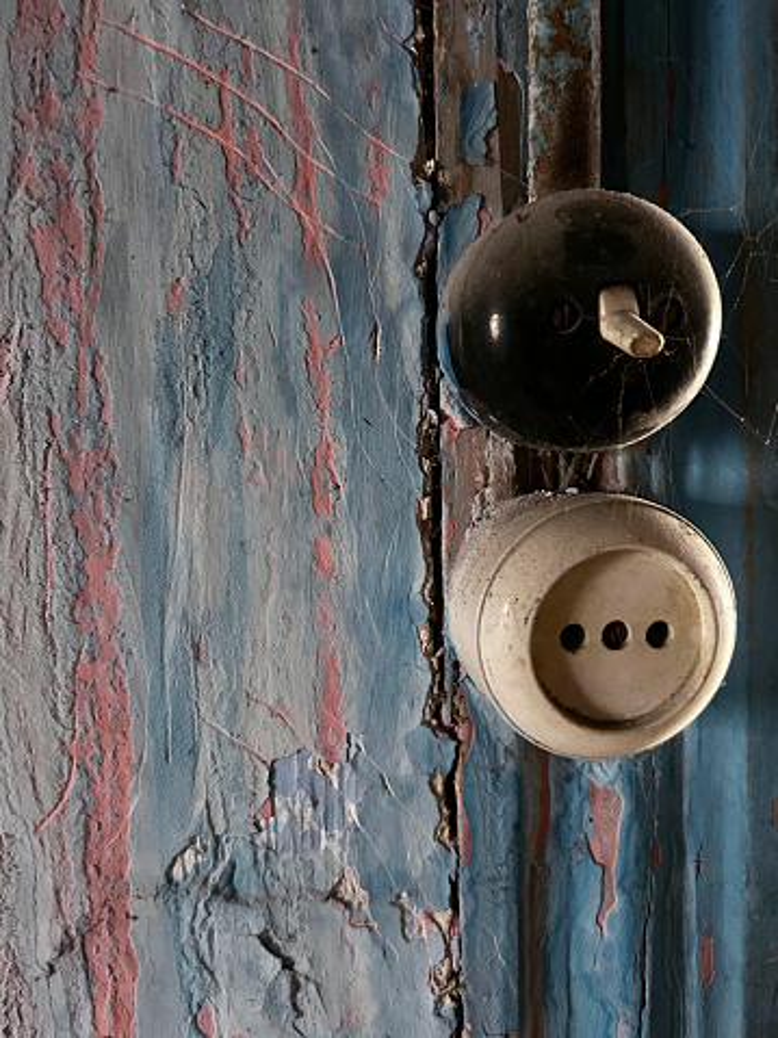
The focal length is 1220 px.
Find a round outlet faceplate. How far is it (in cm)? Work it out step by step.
Location: (592, 620)
Edge pixels: (456, 566), (724, 672)
Span in pixels = √((724 − 456)² + (672 − 566)²) = 288 px
Actual span ≈ 6.6 cm
Depth = focal length × actual span ÷ span in pixels = 1220 × 6.6 ÷ 288 = 28.0 cm
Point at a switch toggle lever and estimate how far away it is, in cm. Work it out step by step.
Location: (627, 323)
Edge pixels: (603, 289), (651, 356)
Span in pixels = √((651 − 603)² + (356 − 289)²) = 82 px
Actual span ≈ 1.8 cm
Depth = focal length × actual span ÷ span in pixels = 1220 × 1.8 ÷ 82 = 26.8 cm
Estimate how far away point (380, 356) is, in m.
0.306
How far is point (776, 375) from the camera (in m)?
0.321
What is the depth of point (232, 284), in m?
0.300
